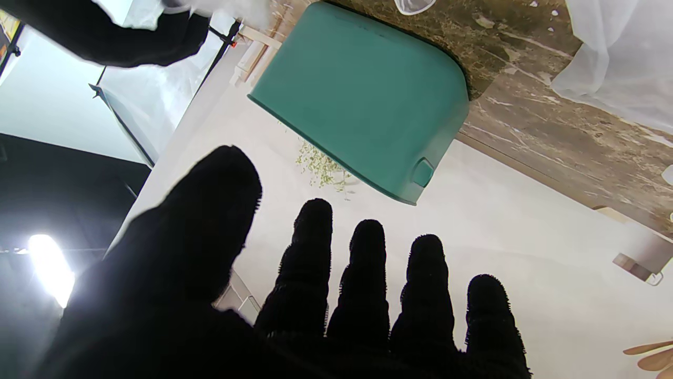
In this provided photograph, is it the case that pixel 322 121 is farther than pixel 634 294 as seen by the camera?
No

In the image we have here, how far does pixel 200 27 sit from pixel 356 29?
154 millimetres

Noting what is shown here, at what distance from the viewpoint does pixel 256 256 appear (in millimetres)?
838

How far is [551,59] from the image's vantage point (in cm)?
19.6

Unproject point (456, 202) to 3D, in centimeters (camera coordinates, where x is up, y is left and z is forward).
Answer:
(-1.7, -23.7, 58.8)

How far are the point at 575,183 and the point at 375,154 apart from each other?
318 mm

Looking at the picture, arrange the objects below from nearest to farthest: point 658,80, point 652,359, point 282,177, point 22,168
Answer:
point 658,80, point 652,359, point 282,177, point 22,168

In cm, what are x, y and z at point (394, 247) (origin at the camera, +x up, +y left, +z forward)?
(-11.6, -11.9, 63.6)

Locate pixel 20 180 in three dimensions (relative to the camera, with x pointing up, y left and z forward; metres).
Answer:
(0.123, 2.928, 2.576)

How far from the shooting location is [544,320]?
0.476 meters

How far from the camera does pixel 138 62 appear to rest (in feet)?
0.794

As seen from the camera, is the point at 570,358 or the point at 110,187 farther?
the point at 110,187

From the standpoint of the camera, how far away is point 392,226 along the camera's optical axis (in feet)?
2.127

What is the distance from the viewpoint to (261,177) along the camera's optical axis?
2.902 feet

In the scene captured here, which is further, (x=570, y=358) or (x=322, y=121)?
(x=570, y=358)

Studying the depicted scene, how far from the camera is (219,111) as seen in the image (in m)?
1.073

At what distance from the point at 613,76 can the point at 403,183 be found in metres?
0.174

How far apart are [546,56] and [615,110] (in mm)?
62

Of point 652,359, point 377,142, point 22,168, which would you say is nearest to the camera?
point 377,142

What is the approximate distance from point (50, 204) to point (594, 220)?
382.3 cm

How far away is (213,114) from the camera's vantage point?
1.090 m

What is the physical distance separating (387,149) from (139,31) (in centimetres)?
23.3

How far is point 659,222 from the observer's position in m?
0.340
